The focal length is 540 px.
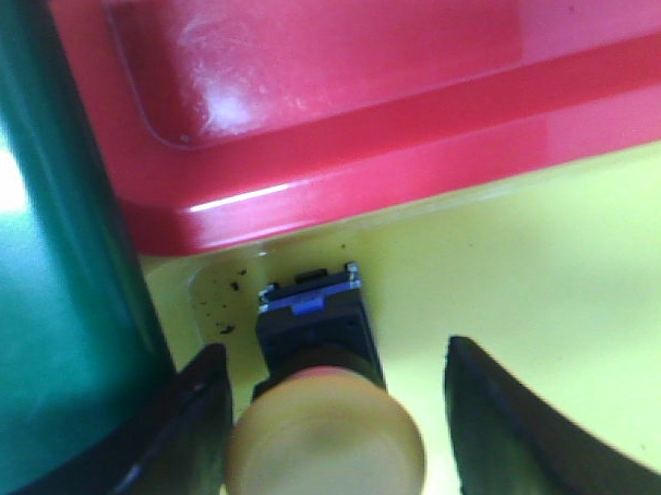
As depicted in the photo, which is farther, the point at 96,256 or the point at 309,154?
the point at 309,154

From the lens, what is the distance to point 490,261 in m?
0.171

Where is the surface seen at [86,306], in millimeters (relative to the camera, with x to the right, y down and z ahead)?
(-44, 11, 97)

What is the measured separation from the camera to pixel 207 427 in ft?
0.314

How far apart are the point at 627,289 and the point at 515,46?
8.6cm

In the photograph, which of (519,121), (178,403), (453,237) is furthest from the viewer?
(453,237)

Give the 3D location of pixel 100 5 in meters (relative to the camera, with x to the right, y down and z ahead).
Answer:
(-0.061, -0.064, 0.143)

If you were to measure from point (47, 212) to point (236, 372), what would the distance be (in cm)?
9.9

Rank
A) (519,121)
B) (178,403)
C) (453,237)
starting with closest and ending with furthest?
(178,403), (519,121), (453,237)

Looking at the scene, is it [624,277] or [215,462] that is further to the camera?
[624,277]

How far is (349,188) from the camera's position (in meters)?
0.133

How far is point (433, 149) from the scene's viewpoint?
0.132 meters

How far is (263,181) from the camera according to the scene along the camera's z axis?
0.438 feet

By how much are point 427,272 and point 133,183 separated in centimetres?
9.1

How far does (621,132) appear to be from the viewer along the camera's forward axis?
0.430 feet

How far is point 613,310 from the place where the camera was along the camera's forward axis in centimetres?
17.7

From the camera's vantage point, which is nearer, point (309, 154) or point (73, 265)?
point (73, 265)

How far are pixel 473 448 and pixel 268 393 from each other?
0.039 meters

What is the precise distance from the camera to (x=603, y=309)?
176mm

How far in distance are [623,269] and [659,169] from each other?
33mm

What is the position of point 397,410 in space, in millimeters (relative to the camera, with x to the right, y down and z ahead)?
(12, 30, 100)

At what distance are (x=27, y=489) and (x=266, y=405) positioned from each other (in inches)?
1.68

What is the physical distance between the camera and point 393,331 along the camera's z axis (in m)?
0.176
